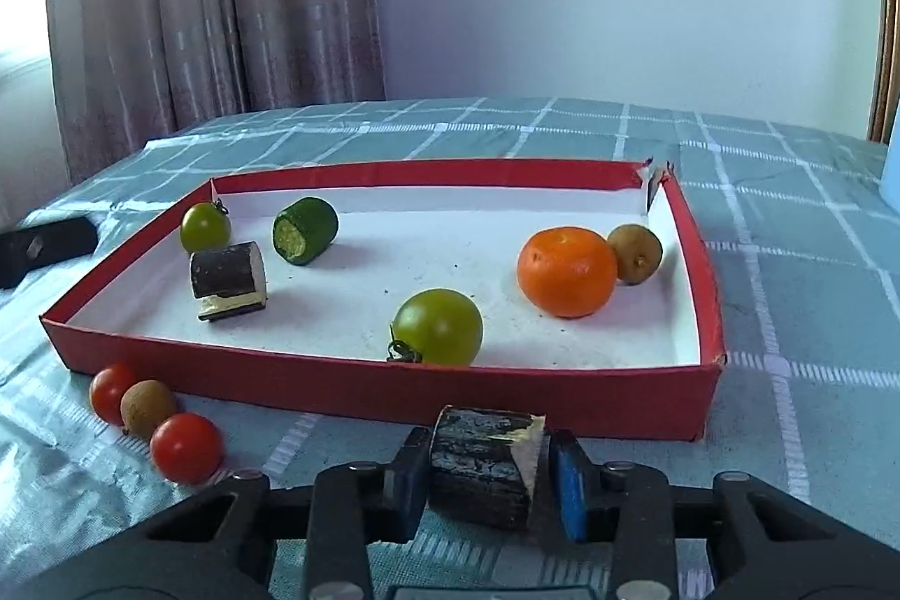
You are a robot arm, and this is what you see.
Do you know how wide the smooth orange is? Use a full sentence.
The smooth orange has a width of 1.7 in.
Is the red tray or is the smooth orange the farther one from the camera? Use a full sentence.
When the red tray and the smooth orange are compared by camera distance, the farther is the red tray.
Give the depth of the dull brown round fruit located at (634, 243) relative to the camera. Use a full sentence.
The range from the camera to the dull brown round fruit located at (634, 243) is 9.5 in.
